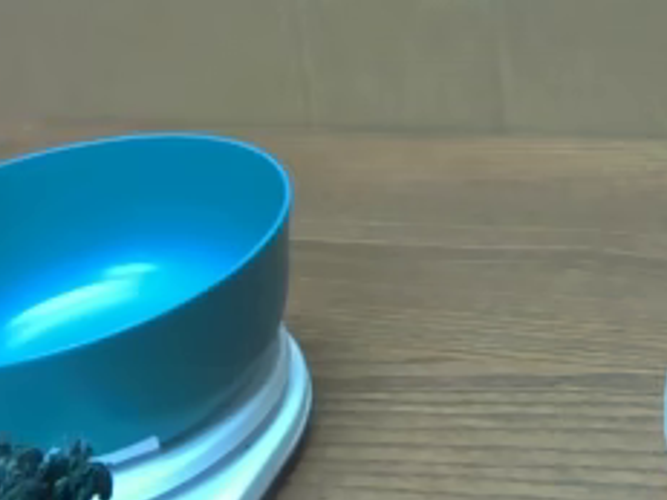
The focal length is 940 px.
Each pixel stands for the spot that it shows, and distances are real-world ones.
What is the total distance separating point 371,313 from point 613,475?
162 millimetres

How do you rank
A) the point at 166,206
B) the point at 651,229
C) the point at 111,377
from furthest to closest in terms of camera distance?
the point at 651,229
the point at 166,206
the point at 111,377

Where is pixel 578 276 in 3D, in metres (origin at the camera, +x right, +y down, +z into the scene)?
(0.125, 0.014, 0.471)

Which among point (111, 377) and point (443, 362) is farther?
point (443, 362)

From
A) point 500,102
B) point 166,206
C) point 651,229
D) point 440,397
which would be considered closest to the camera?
point 440,397

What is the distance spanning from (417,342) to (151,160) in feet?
0.474

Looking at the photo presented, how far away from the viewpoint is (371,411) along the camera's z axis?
409mm

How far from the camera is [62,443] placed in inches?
12.69

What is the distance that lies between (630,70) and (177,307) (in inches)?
15.11

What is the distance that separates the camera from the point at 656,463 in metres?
0.348

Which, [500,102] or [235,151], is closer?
[235,151]

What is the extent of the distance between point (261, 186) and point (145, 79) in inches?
14.93

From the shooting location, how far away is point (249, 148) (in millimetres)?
407

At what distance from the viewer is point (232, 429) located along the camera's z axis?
0.359m

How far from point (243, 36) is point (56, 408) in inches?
16.95

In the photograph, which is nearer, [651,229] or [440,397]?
[440,397]

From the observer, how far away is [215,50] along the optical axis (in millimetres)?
709

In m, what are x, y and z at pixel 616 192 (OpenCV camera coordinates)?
(0.168, -0.034, 0.542)

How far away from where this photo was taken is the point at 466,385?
16.20 inches

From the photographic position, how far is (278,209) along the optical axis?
0.379 meters

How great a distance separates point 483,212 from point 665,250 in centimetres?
11.6

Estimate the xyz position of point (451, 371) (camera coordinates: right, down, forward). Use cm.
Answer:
(5.4, 5.4, 42.2)

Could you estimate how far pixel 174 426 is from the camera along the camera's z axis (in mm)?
339
